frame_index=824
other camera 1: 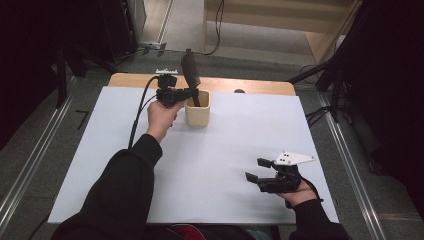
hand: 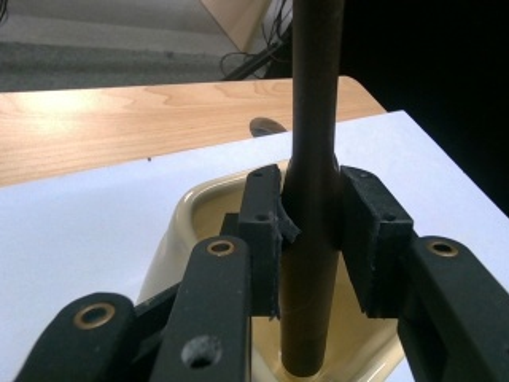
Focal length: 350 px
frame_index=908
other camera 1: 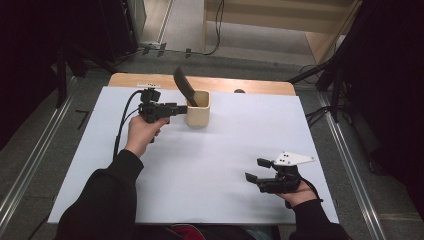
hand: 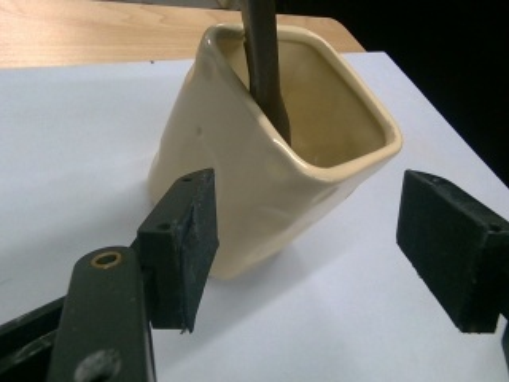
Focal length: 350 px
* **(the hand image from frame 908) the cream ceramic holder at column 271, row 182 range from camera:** 12.5 cm
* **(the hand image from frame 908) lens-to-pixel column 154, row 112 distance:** 25.0 cm
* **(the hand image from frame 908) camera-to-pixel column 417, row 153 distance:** 39.6 cm
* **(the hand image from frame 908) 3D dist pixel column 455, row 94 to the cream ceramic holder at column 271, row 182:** 117.5 cm
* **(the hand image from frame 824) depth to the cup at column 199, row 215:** 11.5 cm
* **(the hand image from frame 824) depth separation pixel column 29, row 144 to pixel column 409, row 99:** 91.7 cm
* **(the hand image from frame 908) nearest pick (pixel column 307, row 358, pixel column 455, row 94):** Pixel column 307, row 358
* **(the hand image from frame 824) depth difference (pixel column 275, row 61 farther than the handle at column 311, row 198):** 137.3 cm
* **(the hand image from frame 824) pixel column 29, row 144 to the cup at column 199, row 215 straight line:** 20.2 cm
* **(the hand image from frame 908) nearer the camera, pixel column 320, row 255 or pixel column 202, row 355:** Pixel column 202, row 355
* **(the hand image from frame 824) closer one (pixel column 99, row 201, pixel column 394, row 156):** Pixel column 99, row 201
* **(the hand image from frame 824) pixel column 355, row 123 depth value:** 42.1 cm
